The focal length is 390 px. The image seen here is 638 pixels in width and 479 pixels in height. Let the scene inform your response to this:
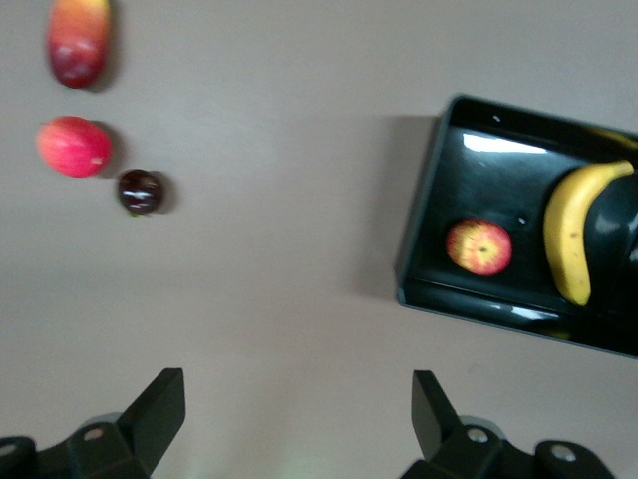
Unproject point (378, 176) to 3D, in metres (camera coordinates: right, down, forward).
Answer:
(0.076, -0.091, 0.522)

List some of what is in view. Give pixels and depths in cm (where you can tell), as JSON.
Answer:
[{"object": "tray", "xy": [423, 235]}, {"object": "apple", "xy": [478, 247], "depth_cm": 46.8}, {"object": "banana", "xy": [569, 235], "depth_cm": 48.2}]

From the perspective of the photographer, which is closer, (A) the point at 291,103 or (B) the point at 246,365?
(A) the point at 291,103

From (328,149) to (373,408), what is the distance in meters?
0.40

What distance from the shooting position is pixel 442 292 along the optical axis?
21.36 inches

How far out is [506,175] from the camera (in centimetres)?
51.2

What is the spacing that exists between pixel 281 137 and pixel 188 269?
23.5cm

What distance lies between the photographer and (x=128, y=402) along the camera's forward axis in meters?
0.62

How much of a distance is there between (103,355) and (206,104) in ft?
1.38

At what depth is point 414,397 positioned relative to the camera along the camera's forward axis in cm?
14.7

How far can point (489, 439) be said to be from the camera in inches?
3.99

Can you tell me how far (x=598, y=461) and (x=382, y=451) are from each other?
0.59 meters

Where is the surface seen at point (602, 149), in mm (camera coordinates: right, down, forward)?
(352, -119, 480)

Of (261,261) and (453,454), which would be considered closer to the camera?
(453,454)

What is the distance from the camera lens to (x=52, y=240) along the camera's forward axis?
0.57 meters

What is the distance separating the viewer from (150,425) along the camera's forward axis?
122 millimetres

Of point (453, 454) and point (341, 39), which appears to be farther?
point (341, 39)

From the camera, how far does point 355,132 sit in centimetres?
51.2
